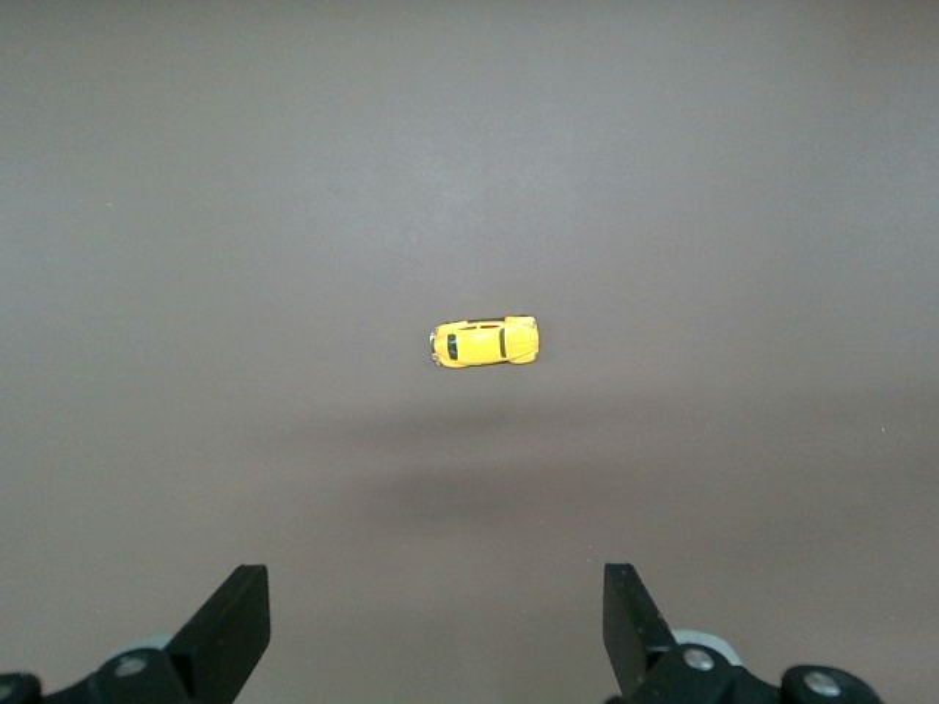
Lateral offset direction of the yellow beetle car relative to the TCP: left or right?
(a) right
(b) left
a

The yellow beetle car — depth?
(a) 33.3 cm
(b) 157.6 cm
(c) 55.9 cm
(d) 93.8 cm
c

